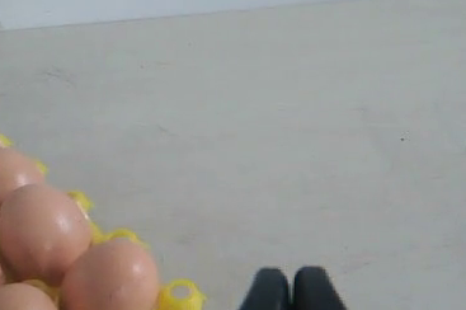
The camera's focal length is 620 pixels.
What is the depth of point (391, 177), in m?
0.406
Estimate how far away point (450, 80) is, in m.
0.510
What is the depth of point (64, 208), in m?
0.283
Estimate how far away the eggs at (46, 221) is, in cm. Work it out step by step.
Real size ~ 3.9 cm
Edges: (10, 268), (67, 196)
Size in pixels = sqrt((67 - 10)**2 + (268 - 196)**2) = 92 px
Distance = focal length * real size / size in pixels = 620 * 3.9 / 92 = 26.3 cm
